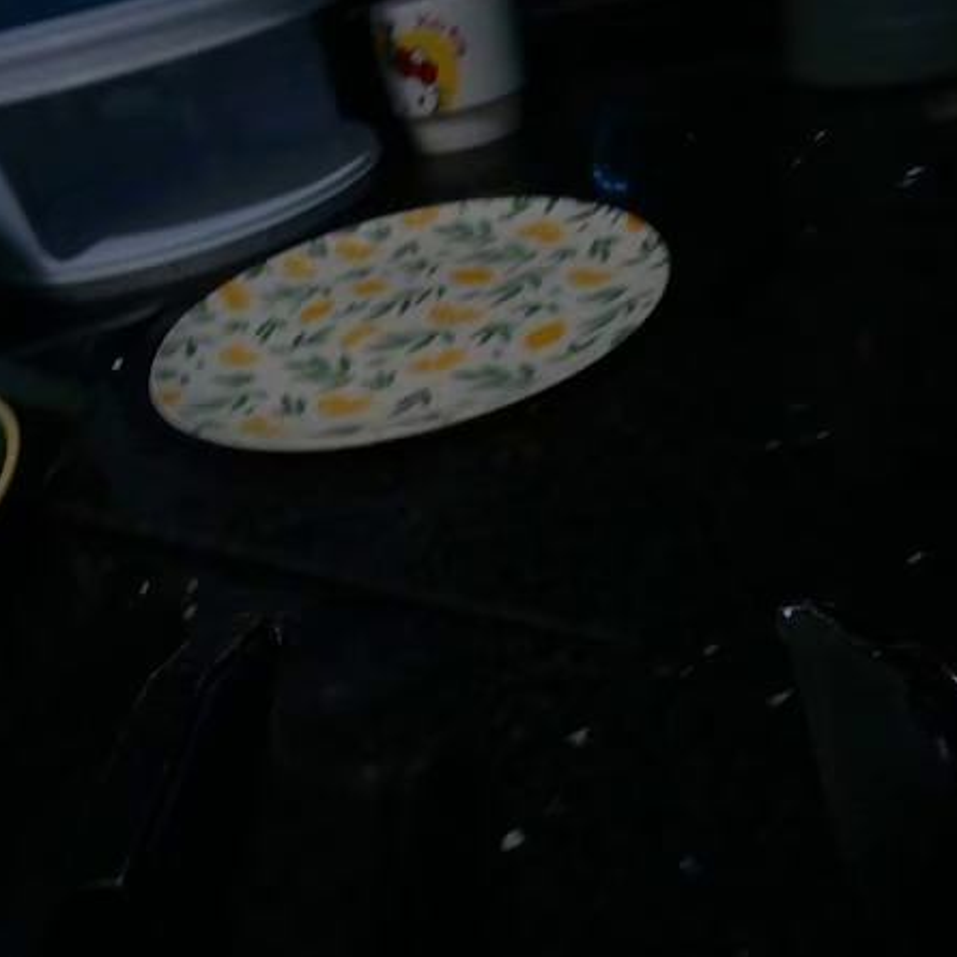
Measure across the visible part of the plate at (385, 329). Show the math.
Physical size ~ 19.8 cm
Edges: (154, 399), (665, 246)
Apparent size = sqrt((665 - 154)**2 + (399 - 246)**2) = 533 px
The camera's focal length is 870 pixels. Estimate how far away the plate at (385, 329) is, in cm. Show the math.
Depth = focal length * physical size / apparent size = 870 * 19.8 / 533 = 32.3 cm
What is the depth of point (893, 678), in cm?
8.5
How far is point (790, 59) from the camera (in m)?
0.487
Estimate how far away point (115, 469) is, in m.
0.294
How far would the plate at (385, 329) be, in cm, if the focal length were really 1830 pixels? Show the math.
Depth = focal length * physical size / apparent size = 1830 * 19.8 / 533 = 68.0 cm
